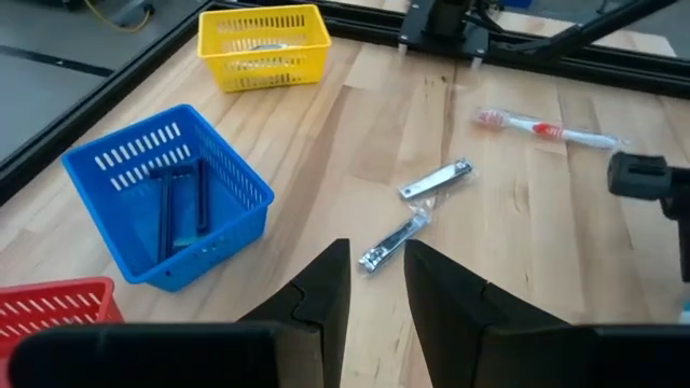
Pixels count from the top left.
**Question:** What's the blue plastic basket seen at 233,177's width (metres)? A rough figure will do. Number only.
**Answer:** 0.11

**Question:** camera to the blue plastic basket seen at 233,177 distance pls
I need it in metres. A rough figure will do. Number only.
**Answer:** 0.31

